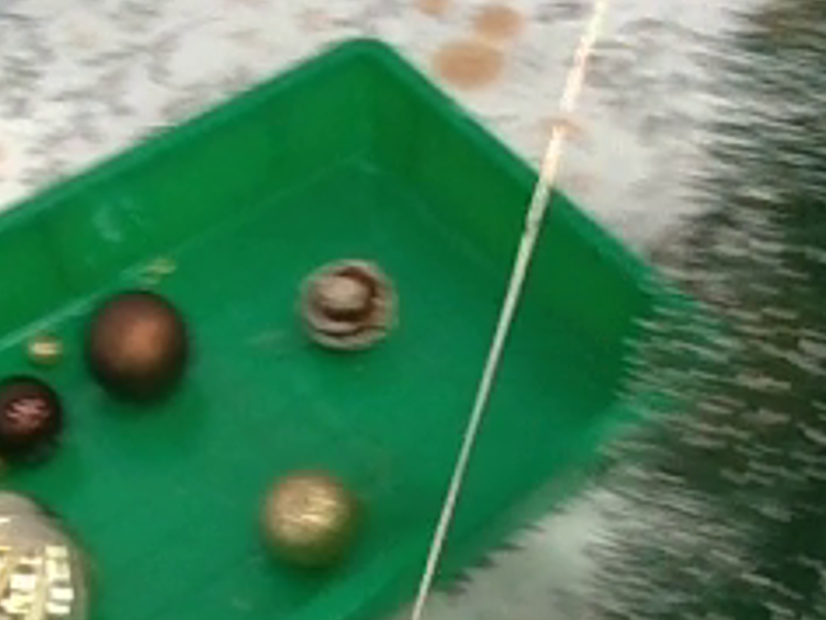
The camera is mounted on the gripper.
Q: If only a small saucer is free to put one down on, which would fit on it more easily, the glittery gold ball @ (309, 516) or the green tray @ (341, 159)?
A: The glittery gold ball
Q: Would the gripper need to open less wide for the green tray @ (341, 159) than for the glittery gold ball?
A: No
